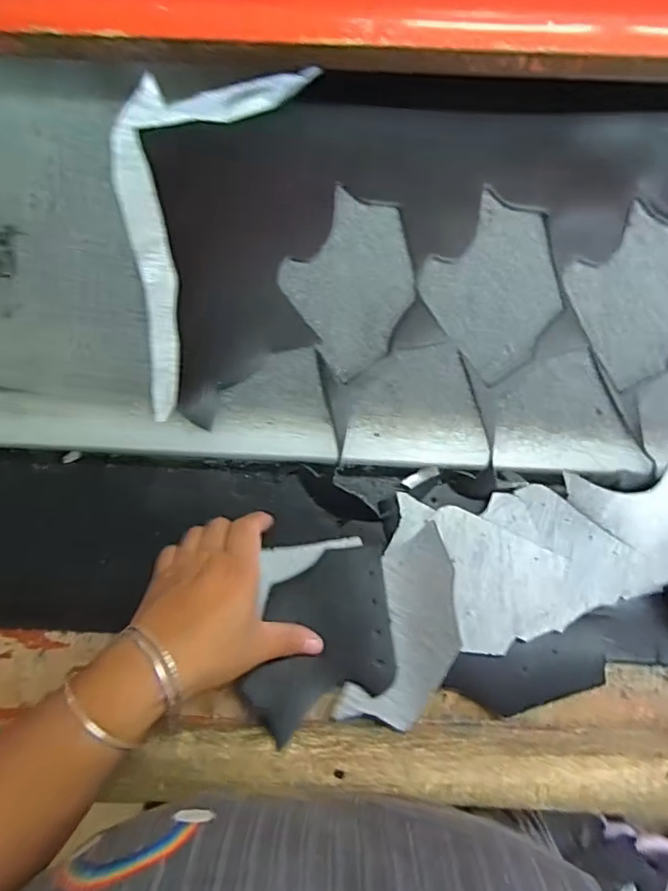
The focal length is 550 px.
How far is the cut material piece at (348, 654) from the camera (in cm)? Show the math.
Edges: (379, 549), (279, 748)
Actual span ≈ 16.8 cm
Span in pixels = √((379 − 279)² + (748 − 549)²) = 223 px
Distance = focal length × actual span ÷ span in pixels = 550 × 16.8 ÷ 223 = 41.4 cm
